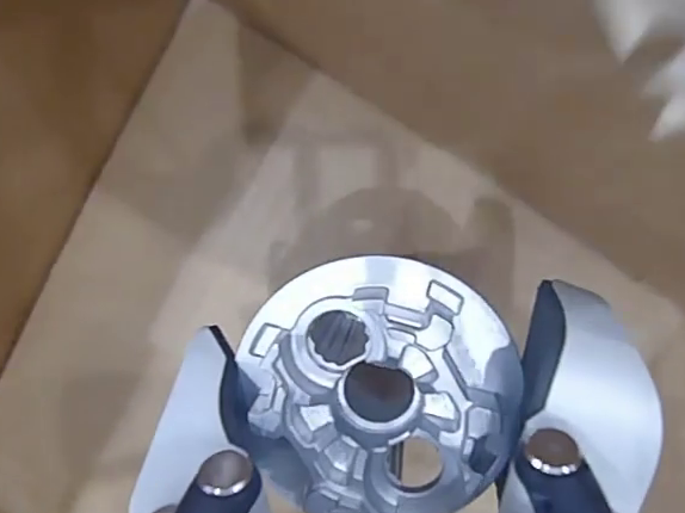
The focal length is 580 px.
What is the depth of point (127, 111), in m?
0.185
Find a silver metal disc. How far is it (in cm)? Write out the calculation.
Pixel: (366, 360)
Edge pixels: (250, 414), (520, 372)
Size in pixels = √((520 − 250)² + (414 − 372)²) = 273 px
True size ≈ 5.3 cm
Depth = focal length × true size ÷ size in pixels = 580 × 5.3 ÷ 273 = 11.3 cm
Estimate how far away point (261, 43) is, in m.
0.186
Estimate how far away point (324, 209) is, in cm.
19.4
